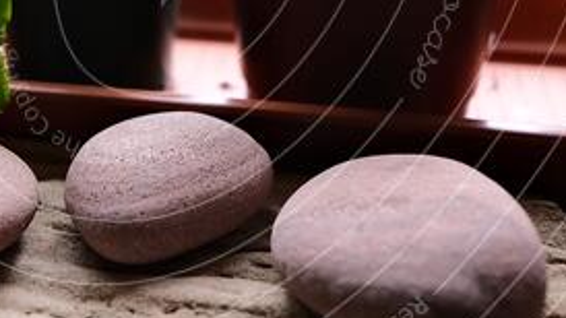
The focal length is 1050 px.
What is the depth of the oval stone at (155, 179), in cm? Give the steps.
Opposite edges: (64, 188), (272, 188)
Actual size ≈ 8.7 cm
Size in pixels = 272 − 64 = 208 px
Distance = focal length × actual size ÷ size in pixels = 1050 × 8.7 ÷ 208 = 43.9 cm
